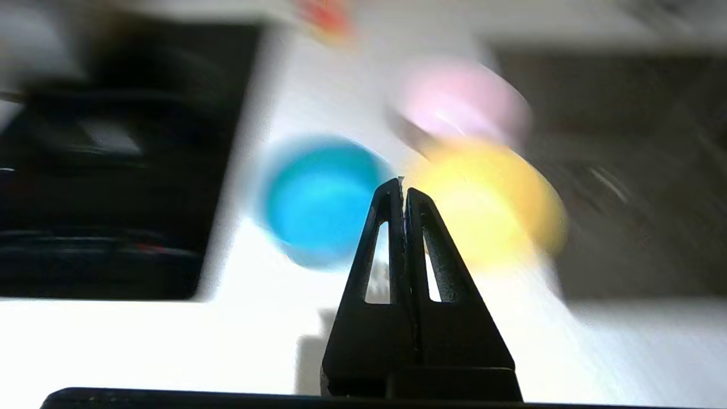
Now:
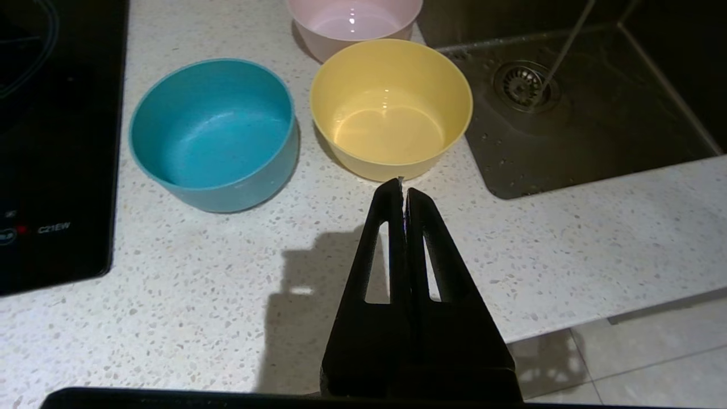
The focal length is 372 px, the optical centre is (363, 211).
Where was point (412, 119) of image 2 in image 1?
[488, 210]
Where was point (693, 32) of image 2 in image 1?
out of view
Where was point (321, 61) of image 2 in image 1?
[412, 145]
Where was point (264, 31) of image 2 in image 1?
[367, 111]
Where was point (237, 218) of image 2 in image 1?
[315, 271]
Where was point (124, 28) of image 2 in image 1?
[254, 93]
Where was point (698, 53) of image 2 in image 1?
out of view
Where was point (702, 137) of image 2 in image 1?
out of view
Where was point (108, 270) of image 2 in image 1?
[200, 294]
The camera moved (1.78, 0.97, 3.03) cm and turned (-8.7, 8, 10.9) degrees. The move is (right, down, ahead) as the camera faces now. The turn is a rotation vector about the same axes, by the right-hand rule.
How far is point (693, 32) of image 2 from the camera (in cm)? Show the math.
Same point in image 1: out of view, so can't triangulate
Estimated depth ≈ 33.8 cm
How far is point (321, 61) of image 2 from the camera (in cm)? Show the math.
Same point in image 1: (412, 145)
Lens distortion: small
Without the rotation = (412, 145) rotated by (8.7, -8, -10.9) degrees = (342, 82)
Disparity in x = 342 - 321 = 21 px
Pixels from centre = 342 - 363 = -21 px
Depth = (focal length * move right - pixels from centre * move ahead) / disparity = (372 * 1.78 - (-21) * 3.03) / 21 = (662.16 - (-63.63)) / 21 = 725.79 / 21 = 34.6 cm
